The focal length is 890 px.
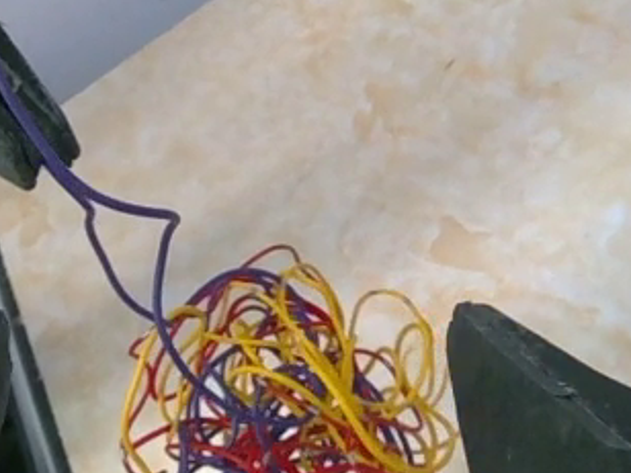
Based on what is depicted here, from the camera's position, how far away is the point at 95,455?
48.7 cm

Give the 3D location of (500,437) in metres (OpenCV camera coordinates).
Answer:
(0.026, 0.028, 0.126)

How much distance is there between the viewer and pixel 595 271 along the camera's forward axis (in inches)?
17.28

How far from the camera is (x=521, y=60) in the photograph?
1.750 feet

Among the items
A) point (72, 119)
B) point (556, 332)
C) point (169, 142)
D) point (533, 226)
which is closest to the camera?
point (556, 332)

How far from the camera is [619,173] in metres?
0.466

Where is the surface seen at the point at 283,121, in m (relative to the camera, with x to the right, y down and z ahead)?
(-0.021, -0.075, 0.580)

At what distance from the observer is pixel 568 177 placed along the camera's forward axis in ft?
1.557

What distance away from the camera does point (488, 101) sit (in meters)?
0.524

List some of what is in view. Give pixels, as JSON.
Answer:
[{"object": "single purple strand", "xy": [138, 209]}, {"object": "cables", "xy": [291, 449]}]

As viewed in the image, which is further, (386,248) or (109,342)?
(109,342)

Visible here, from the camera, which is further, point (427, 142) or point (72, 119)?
point (72, 119)

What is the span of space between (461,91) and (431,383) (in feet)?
0.625

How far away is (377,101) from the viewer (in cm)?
55.7

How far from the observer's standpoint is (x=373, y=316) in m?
0.471

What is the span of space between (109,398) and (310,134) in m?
0.203

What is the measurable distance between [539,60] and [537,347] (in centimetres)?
43.4
